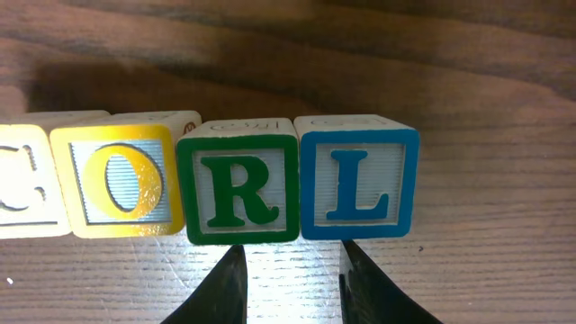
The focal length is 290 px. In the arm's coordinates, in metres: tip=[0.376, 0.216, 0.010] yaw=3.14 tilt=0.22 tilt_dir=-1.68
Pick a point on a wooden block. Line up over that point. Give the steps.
Wooden block: at (358, 148)
Where the gripper would land: (283, 241)
Offset right in the picture ≈ 0.018 m
Offset up in the picture ≈ 0.042 m
Picture right, in the arm's axes = (cos(yaw), sin(yaw)) = (cos(3.14), sin(3.14)) = (-1.000, 0.002)
Picture up, in the arm's axes = (-sin(yaw), cos(yaw)) = (-0.002, -1.000)
Move = offset right × picture right + offset up × picture up = 0.018 × (-1.000, 0.002) + 0.042 × (-0.002, -1.000) = (-0.018, -0.042) m
Target = tip + move = (0.376, 0.216) + (-0.018, -0.042) = (0.358, 0.174) m
Length of the move = √((-0.018)² + (-0.042)²) = 0.046 m
Lined up already (within 0.02 m)? 0.046 ≥ 0.02, so no
